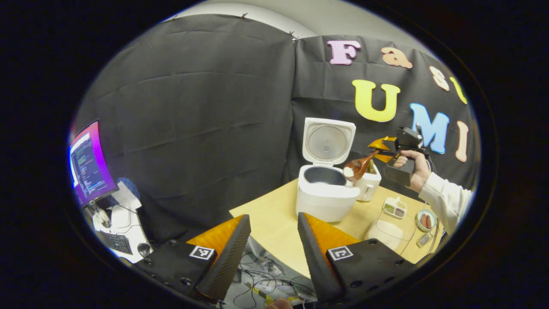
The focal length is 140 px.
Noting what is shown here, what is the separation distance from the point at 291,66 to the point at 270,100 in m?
0.537

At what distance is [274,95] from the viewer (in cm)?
107.3

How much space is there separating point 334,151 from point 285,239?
0.573m

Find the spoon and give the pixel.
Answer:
(356,167)

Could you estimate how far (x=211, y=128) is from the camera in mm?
797

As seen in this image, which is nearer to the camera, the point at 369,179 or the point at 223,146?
the point at 369,179

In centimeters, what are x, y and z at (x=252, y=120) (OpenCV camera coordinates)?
(-17.0, -31.6, 101.1)

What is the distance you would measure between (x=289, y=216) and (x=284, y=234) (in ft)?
0.406

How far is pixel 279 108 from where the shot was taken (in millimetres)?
1165

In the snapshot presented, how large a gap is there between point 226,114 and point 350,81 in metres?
0.997

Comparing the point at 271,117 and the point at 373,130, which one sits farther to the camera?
the point at 271,117

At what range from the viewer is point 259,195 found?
52.37 inches

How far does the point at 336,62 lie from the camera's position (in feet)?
2.694

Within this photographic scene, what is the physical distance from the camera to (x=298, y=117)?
1.286 meters

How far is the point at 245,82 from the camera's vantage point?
2.755 feet

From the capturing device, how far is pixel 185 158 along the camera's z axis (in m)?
0.723

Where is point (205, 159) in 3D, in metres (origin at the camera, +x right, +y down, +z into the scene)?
(-0.462, 0.022, 0.831)

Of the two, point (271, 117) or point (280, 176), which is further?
point (280, 176)
